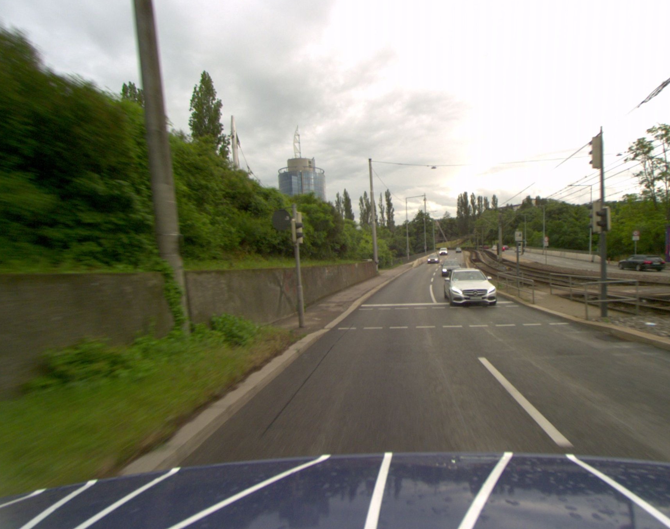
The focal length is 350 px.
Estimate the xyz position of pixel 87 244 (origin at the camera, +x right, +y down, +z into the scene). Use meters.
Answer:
(-4.35, -0.34, 7.20)

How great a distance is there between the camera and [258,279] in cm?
1050

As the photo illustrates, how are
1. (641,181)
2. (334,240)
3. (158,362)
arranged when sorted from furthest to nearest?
(641,181), (334,240), (158,362)

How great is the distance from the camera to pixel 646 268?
84.0 feet

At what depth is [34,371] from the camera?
14.0 ft

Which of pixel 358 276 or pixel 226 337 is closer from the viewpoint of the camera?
pixel 226 337

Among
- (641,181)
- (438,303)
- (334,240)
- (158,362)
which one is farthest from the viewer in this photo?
(641,181)

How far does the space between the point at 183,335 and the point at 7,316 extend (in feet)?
9.48

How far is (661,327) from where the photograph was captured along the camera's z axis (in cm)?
747

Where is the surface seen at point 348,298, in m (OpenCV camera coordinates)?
(0.82, 1.71, 17.79)

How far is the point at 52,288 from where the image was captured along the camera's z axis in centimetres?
496

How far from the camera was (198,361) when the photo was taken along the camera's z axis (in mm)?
5629

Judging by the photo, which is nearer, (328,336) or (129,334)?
(129,334)

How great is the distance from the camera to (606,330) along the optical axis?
7.73 metres

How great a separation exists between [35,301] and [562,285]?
23005mm

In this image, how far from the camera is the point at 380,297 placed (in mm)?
18742

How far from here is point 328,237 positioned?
2276 cm

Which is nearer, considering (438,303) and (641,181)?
(438,303)

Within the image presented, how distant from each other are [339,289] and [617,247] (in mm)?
41041

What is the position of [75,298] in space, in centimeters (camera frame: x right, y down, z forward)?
(-314, 43, 496)

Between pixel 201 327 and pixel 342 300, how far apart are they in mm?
9997

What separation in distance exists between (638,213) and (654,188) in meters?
3.52

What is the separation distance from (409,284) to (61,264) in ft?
74.7
